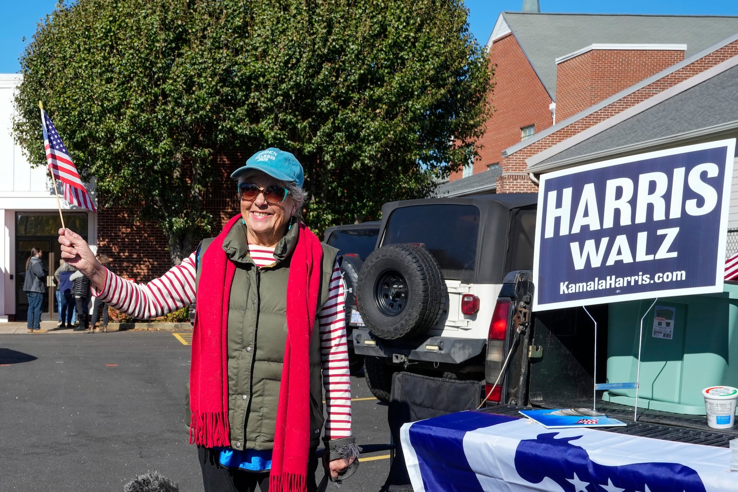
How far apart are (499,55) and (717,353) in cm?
3384

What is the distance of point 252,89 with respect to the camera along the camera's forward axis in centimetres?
1659

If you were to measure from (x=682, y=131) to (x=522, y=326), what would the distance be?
1053 centimetres

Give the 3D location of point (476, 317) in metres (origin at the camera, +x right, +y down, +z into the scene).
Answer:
(1.00, 0.67, 6.93)

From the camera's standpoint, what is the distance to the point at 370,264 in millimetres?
6984

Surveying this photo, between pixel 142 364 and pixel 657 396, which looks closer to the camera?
pixel 657 396

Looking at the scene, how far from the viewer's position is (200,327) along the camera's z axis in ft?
9.53

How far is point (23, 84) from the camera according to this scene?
18500 mm

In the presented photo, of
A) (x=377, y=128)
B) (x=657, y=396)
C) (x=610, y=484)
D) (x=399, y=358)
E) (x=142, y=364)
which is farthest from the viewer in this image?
(x=377, y=128)

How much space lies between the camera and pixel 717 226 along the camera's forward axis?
125 inches

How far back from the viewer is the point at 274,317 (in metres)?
2.88

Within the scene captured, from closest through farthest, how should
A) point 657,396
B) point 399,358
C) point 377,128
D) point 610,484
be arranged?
point 610,484, point 657,396, point 399,358, point 377,128

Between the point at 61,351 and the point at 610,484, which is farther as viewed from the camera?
the point at 61,351

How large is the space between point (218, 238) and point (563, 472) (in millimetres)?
1634

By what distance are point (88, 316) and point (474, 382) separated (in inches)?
670

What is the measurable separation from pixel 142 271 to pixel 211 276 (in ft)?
61.6

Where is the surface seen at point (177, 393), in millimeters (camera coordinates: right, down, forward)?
(-2425, 1868, 9414)

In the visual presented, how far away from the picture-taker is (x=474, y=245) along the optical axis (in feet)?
23.6

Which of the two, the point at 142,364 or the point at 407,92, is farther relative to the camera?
the point at 407,92

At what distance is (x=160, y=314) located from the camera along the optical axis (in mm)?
2992

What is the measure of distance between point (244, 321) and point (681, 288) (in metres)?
1.90

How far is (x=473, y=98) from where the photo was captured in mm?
19609

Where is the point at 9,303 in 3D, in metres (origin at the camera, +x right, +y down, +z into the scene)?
(-9.62, 1.55, 19.94)
